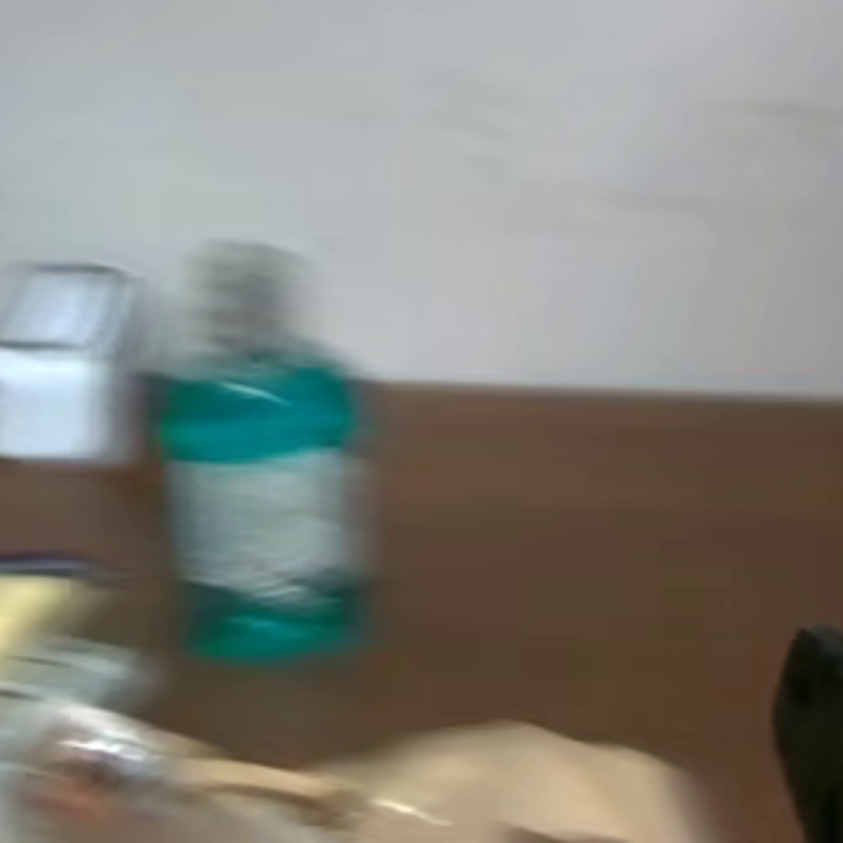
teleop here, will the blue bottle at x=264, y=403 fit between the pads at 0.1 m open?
yes

